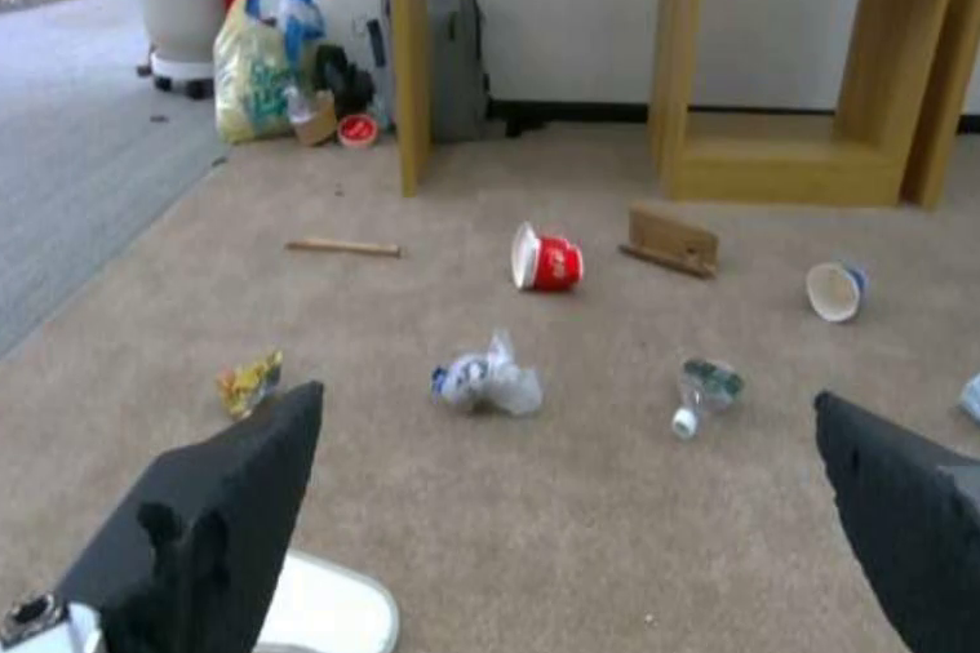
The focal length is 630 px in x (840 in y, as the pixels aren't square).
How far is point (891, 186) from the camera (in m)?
1.54
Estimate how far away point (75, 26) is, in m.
3.30
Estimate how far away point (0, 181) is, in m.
1.59
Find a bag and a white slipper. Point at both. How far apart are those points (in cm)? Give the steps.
Bag: at (251, 57), depth: about 180.5 cm
White slipper: at (333, 618), depth: about 63.9 cm
Difference in the image plane: about 110.9 cm
Depth difference = 180.5 - 63.9 = 116.6 cm
Distance = sqrt(difference in the image plane^2 + depth difference^2) = sqrt(110.9^2 + 116.6^2) = 160.9 cm
